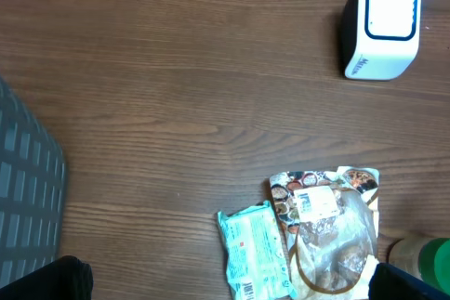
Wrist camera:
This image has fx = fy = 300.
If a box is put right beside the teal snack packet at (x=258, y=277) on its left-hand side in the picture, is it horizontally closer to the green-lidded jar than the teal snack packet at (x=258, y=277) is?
no

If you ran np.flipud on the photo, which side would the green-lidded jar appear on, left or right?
right

